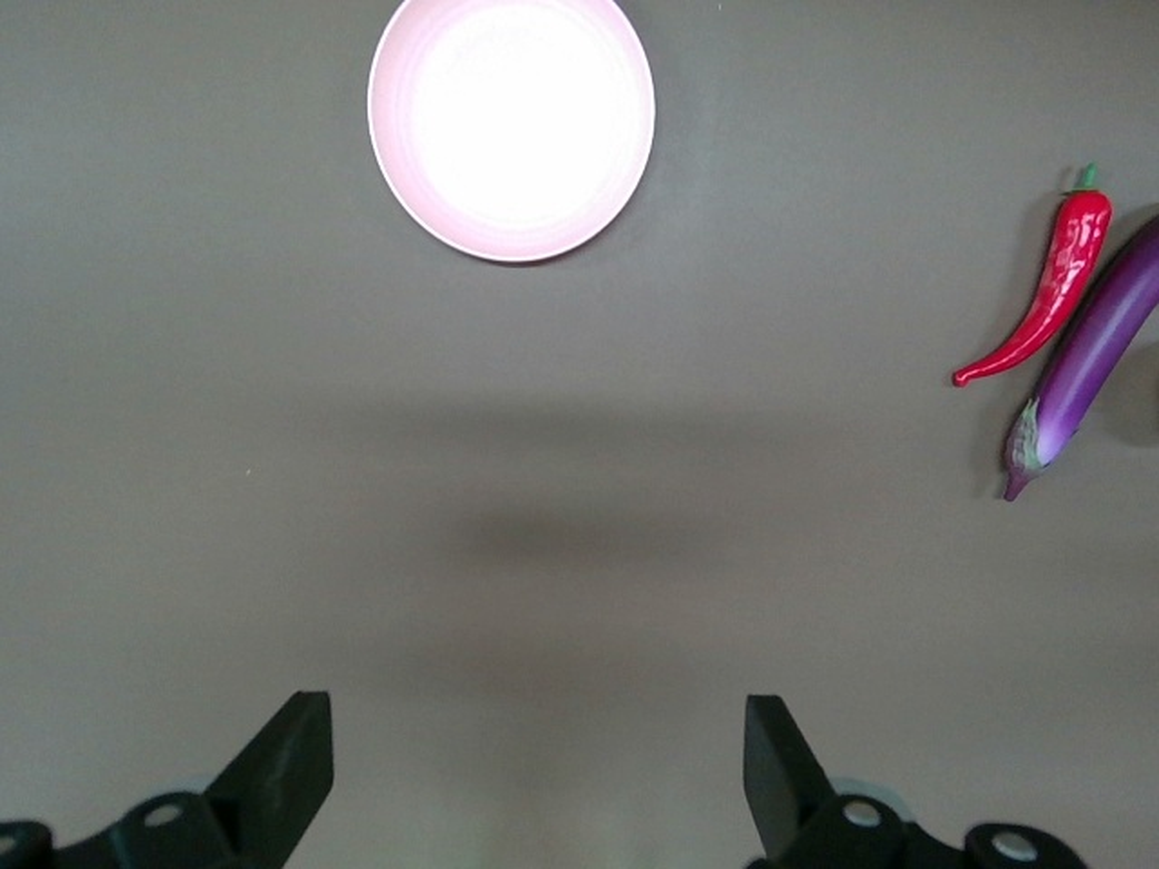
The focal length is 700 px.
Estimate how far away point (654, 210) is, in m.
0.52
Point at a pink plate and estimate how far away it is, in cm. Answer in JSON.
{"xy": [513, 107], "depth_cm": 49.5}
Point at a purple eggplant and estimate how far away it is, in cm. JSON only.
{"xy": [1120, 303], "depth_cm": 49.7}
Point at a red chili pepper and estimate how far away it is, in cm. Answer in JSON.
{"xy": [1083, 216], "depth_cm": 49.3}
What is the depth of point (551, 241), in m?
0.50
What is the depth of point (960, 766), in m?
0.62
